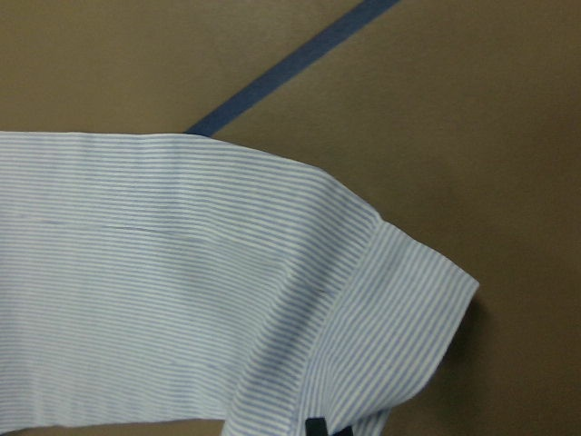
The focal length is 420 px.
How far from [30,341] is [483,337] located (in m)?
0.24

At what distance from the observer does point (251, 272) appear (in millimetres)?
201

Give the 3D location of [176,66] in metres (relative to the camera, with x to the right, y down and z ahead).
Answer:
(-0.060, -0.078, 0.217)

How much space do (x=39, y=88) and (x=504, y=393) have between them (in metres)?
0.29

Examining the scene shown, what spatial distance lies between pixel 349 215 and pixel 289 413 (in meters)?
0.09

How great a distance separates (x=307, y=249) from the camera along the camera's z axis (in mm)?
186

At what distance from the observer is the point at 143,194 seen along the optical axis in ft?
0.71

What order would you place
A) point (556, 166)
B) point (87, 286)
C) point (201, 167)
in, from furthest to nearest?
1. point (87, 286)
2. point (201, 167)
3. point (556, 166)

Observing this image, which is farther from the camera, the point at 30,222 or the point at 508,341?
the point at 30,222

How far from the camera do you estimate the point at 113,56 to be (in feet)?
0.74

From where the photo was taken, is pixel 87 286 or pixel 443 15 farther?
pixel 87 286

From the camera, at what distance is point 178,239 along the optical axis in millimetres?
214

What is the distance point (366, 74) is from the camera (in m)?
0.19

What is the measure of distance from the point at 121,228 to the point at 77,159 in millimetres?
47

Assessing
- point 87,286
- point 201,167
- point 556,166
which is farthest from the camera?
point 87,286

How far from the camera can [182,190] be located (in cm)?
21.0

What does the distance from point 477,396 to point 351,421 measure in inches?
2.70

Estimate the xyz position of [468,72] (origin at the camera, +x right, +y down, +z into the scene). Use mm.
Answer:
(77, -62, 181)

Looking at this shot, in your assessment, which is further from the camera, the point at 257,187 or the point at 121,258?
the point at 121,258

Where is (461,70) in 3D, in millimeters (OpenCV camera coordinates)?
(74, -63, 182)

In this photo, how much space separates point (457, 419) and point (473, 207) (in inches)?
3.68

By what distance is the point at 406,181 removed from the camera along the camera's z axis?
0.19 m

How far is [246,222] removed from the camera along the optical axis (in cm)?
19.8
